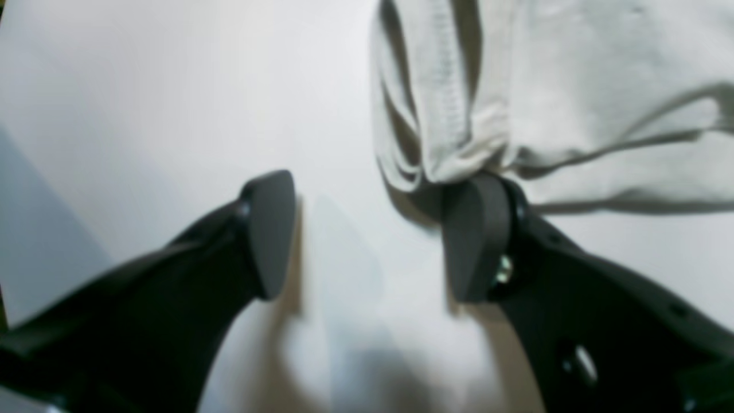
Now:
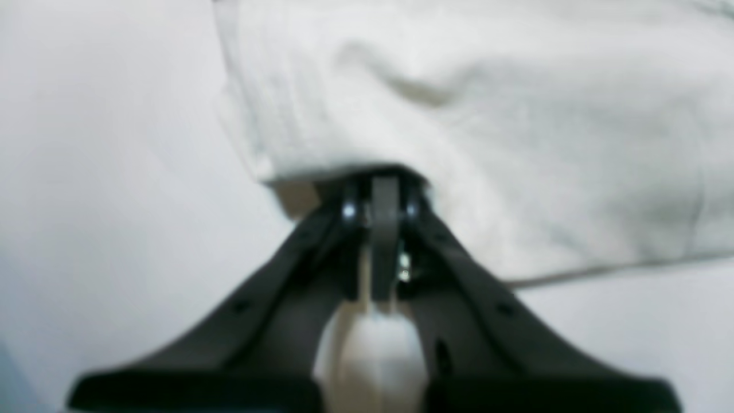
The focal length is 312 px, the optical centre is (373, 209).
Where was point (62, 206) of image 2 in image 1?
[244, 143]
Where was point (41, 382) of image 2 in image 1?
hidden
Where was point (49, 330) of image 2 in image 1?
hidden
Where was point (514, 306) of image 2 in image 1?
on the gripper
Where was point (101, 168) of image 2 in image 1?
[285, 107]
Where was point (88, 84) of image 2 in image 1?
[278, 26]
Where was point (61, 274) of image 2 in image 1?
hidden
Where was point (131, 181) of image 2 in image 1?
[314, 120]
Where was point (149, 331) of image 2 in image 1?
[318, 265]
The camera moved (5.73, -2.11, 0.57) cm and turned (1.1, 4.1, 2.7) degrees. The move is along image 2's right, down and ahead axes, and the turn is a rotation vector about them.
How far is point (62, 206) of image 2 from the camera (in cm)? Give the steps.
Same point in image 1: (244, 143)
Lens distortion: small
Without the rotation = (244, 143) rotated by (-1.1, -4.1, -2.7) degrees = (215, 154)
Shift in x = 215 - 62 = 153 px
Pixels from centre = 215 - 373 = -158 px
Depth = (focal length * move right - pixels from centre * move ahead) / shift = (312 * 5.73 - (-158) * 0.57) / 153 = (1787.76 - (-90.06)) / 153 = 1877.82 / 153 = 12.3 cm
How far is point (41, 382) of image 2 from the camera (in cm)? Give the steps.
Same point in image 1: hidden, so can't triangulate
Estimated depth ~ 12.8 cm
